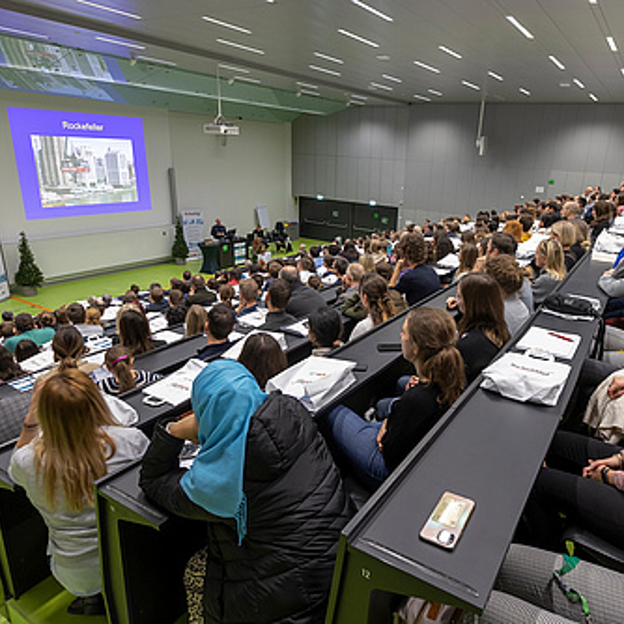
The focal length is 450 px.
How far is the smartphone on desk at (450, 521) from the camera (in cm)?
124.9
